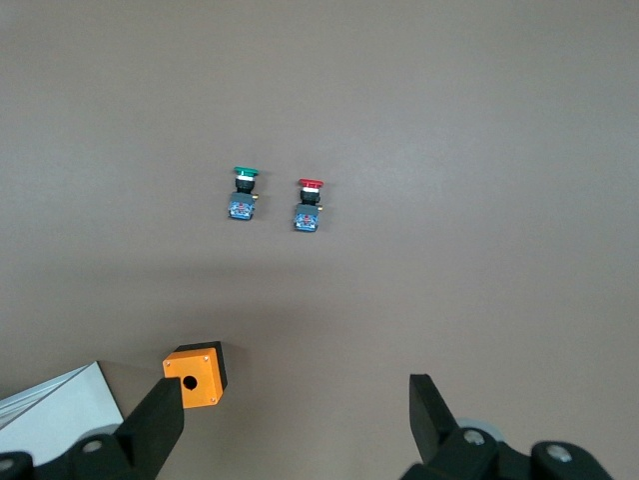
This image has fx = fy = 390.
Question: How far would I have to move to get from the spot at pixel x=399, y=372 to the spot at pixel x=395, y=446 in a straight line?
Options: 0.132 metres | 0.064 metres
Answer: 0.132 metres

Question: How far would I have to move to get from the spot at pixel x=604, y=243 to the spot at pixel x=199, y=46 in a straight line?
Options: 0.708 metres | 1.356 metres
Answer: 0.708 metres

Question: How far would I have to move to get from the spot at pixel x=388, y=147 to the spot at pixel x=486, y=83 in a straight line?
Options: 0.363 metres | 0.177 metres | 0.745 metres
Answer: 0.177 metres

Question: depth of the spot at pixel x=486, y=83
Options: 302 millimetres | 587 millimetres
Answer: 587 millimetres

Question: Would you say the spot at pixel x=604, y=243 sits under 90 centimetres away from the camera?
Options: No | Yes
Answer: Yes

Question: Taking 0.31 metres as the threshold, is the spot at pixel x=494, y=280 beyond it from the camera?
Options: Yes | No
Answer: Yes

